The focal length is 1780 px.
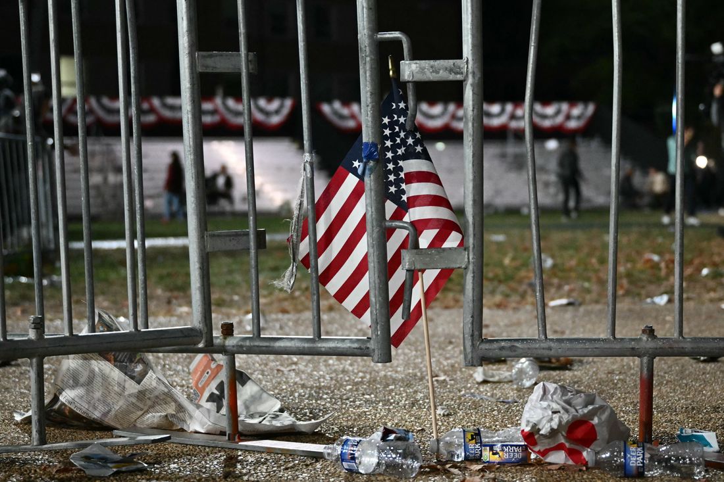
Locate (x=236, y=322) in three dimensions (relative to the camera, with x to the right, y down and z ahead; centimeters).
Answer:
(-98, 64, 1395)

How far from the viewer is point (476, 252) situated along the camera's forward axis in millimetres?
6379

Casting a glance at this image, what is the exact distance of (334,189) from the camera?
22.5 feet

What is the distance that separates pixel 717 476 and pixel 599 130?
73.6m

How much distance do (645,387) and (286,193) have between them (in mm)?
58939

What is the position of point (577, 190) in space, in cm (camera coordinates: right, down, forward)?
(608, -143, 5025)

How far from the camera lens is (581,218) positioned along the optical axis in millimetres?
48312

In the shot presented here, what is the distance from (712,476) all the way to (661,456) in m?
0.21

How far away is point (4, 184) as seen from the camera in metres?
19.3

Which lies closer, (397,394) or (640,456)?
(640,456)

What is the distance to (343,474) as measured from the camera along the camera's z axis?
6.22 m

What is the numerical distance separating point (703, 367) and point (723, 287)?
7615 mm

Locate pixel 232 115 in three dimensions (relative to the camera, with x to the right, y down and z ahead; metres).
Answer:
(-4.89, -4.73, 67.06)

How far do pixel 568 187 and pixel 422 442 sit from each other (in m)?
43.5

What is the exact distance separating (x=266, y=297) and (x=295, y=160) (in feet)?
172

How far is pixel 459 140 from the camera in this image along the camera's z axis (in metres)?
76.3

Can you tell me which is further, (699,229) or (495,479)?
(699,229)

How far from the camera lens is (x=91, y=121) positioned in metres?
62.6

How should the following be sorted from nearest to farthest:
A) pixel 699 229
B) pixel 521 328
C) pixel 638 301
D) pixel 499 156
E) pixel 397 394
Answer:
pixel 397 394
pixel 521 328
pixel 638 301
pixel 699 229
pixel 499 156

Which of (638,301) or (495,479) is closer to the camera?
(495,479)

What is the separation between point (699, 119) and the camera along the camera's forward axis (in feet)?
250

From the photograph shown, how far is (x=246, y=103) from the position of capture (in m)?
6.71

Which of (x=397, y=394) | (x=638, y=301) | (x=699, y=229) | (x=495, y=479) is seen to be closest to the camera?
(x=495, y=479)
